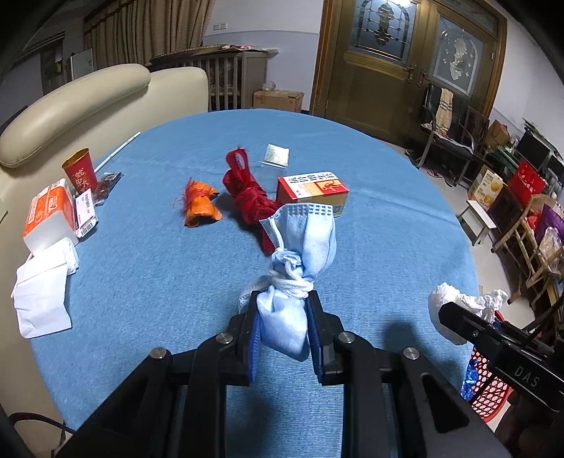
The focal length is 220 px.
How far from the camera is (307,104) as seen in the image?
2.165 m

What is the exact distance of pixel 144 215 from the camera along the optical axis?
269 mm

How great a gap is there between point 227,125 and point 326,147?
0.887ft

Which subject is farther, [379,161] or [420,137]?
[420,137]

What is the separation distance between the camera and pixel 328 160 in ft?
1.316

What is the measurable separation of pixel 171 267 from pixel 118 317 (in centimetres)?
8.7

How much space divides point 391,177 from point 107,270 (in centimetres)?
50.8

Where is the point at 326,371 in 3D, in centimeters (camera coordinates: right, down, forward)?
(1.6, 4.5, 6.4)

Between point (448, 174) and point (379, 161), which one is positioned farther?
point (448, 174)

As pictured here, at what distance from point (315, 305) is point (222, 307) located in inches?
4.90

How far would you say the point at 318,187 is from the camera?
10.08 inches

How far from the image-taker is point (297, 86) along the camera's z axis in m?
2.016

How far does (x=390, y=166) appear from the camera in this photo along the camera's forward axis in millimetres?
425

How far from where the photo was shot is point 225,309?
195 millimetres

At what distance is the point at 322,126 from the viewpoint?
54.7 cm

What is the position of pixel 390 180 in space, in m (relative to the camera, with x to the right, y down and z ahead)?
(0.217, -0.122, 0.380)

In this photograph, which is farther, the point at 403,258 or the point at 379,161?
the point at 379,161
